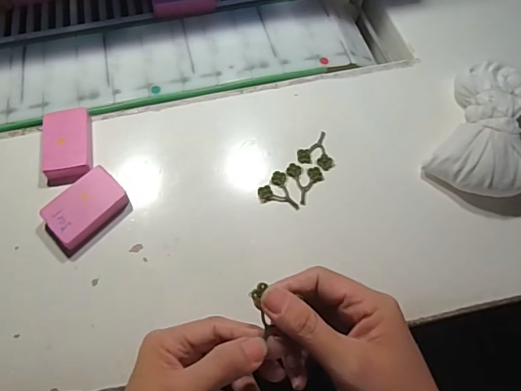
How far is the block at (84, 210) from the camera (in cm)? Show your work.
Opposite edges: (51, 236), (118, 182)
Actual size ≈ 7.9 cm
Size in the image = √((118 − 51)² + (236 − 182)²) = 86 px
Focal length ≈ 420 px
Depth = focal length × actual size / size in the image = 420 × 7.9 / 86 = 38.6 cm
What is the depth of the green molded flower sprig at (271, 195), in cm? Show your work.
Opposite edges: (260, 202), (296, 202)
Actual size ≈ 3.4 cm
Size in the image = 296 − 260 = 36 px
Depth = focal length × actual size / size in the image = 420 × 3.4 / 36 = 39.7 cm
